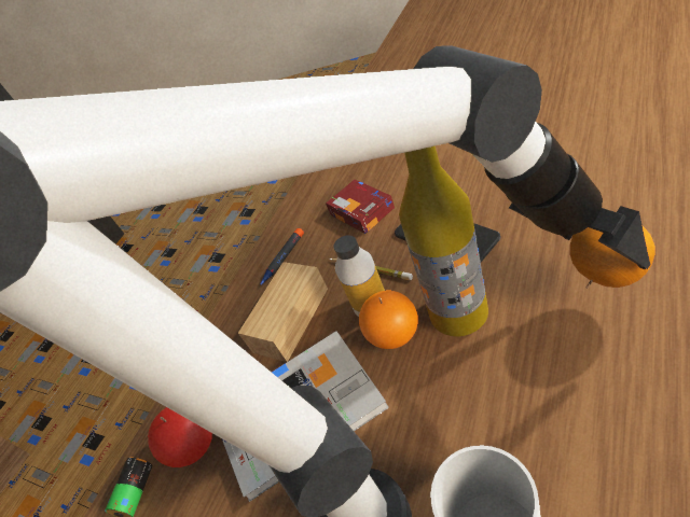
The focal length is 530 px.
### From where this photo was taken, how far away is the bottle at column 356, row 271? Answer in a sentence.
The camera sees the bottle at column 356, row 271 at a depth of 0.665 metres.

### From where this photo was taken, how far away is the block at column 284, row 311? Answer in a sentence.
The camera sees the block at column 284, row 311 at a depth of 0.715 metres.

### From where this photo was taken, how far away is the battery at column 128, row 488? Answer in a sentence.
The camera sees the battery at column 128, row 488 at a depth of 0.624 metres.

